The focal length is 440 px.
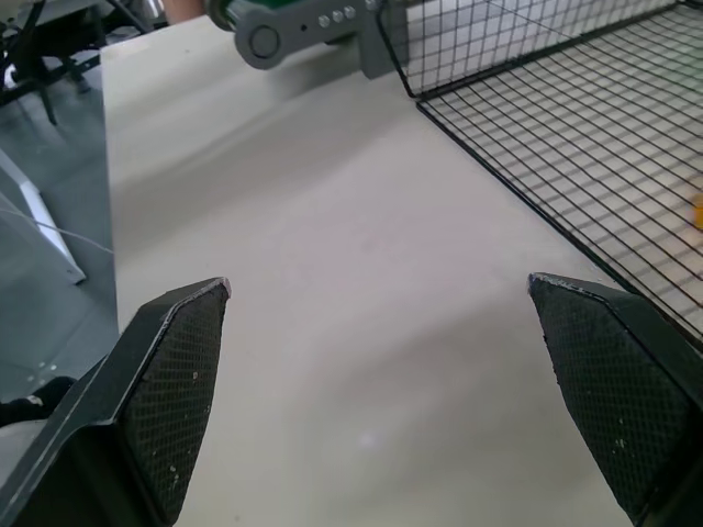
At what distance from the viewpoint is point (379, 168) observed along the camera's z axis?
28.5 centimetres

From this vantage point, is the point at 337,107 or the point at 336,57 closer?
the point at 337,107

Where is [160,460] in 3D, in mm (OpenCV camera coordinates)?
(-28, 30, 64)

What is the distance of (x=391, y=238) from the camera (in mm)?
240

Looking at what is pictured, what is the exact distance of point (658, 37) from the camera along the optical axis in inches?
13.29

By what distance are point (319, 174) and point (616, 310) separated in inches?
9.42

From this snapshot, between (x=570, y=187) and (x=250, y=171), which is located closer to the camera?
(x=570, y=187)

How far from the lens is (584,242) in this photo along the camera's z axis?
21.7 cm

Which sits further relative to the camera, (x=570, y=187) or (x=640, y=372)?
(x=570, y=187)

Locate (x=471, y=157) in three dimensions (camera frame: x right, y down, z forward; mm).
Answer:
(81, -67, 277)

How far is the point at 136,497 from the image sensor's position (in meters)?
0.061

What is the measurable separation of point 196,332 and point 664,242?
0.741 ft

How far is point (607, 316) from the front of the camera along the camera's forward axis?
0.238 feet

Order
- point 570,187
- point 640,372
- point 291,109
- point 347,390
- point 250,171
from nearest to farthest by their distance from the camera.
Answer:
point 640,372 → point 347,390 → point 570,187 → point 250,171 → point 291,109

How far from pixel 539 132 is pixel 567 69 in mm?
88

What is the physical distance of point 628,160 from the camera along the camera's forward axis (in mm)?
252

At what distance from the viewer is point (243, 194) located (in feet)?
0.954

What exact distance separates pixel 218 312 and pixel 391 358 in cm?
11.2

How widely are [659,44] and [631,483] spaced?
0.385 meters

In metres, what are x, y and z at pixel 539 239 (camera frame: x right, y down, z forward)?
(0.100, -0.012, 0.222)

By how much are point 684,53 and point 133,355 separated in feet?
1.358

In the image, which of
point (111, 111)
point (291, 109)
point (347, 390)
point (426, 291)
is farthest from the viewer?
point (111, 111)

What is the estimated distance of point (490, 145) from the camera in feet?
0.930
